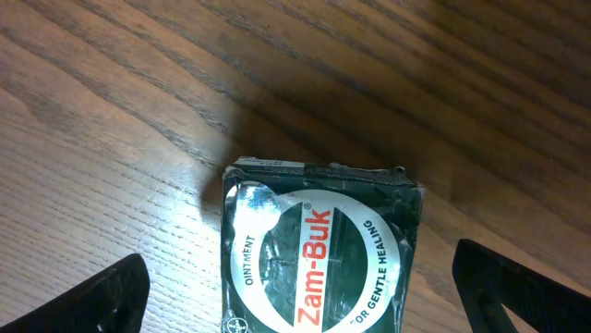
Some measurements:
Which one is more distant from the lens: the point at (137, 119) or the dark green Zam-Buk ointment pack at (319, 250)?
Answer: point at (137, 119)
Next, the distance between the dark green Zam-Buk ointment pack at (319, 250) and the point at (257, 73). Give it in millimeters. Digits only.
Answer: 65
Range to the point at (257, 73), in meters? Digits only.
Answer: 0.109
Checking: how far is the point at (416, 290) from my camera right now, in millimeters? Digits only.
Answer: 124
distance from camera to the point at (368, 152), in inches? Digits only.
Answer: 4.4
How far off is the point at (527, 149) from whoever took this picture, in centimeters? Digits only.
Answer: 10.9
